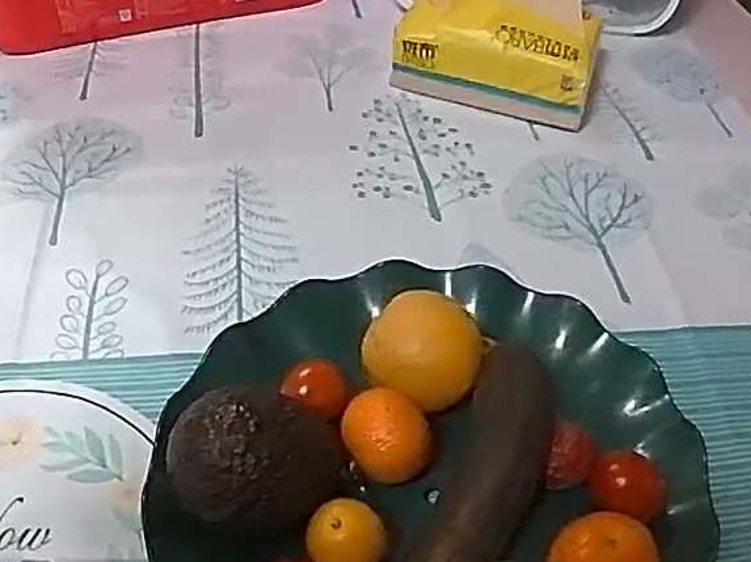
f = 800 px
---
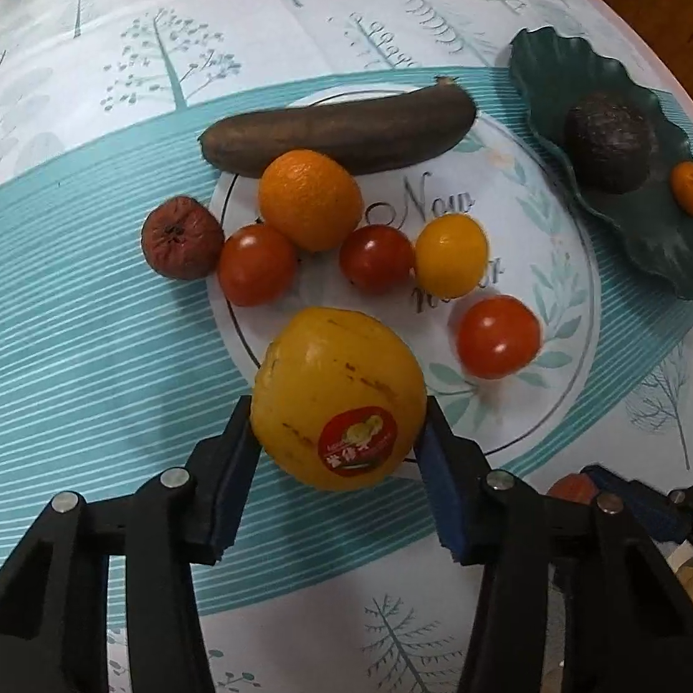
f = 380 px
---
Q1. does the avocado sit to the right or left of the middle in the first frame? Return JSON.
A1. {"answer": "left"}

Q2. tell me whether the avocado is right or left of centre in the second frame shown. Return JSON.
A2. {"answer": "right"}

